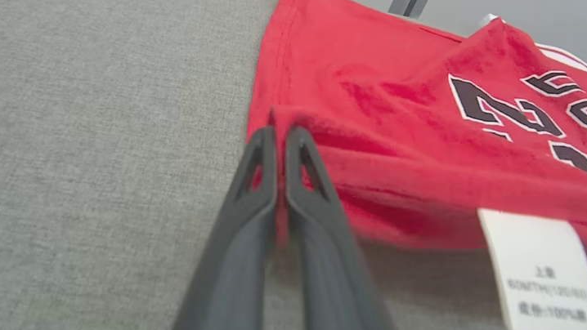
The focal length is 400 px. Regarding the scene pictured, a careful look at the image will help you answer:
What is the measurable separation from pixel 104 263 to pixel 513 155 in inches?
8.34

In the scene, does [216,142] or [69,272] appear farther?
[216,142]

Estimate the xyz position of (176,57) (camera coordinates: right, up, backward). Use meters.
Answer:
(-0.071, 0.065, -0.235)

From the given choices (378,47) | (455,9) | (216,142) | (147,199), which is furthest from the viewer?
(455,9)

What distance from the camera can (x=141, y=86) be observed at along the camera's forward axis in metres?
0.211

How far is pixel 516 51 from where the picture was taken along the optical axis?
1.071 feet

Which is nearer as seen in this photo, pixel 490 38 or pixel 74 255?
pixel 74 255

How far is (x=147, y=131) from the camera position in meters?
0.190

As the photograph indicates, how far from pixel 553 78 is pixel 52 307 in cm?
35.2

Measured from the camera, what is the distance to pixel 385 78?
257 mm

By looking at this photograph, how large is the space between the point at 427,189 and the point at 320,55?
0.581 feet

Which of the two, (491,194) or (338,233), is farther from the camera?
(491,194)

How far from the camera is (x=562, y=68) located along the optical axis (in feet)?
1.085

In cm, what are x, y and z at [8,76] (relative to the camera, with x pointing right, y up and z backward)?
(-14.4, 4.4, -19.4)

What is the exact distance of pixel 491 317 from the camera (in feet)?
0.560

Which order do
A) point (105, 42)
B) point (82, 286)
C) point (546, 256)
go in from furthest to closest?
1. point (105, 42)
2. point (82, 286)
3. point (546, 256)

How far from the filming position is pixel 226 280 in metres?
0.066

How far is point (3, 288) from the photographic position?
0.444 ft

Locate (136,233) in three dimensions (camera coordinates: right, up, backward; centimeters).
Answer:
(-6.0, -2.6, -15.8)

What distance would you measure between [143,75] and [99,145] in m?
0.056

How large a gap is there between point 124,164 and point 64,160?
24 mm

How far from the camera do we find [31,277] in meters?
0.139

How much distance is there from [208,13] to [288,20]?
0.059 m
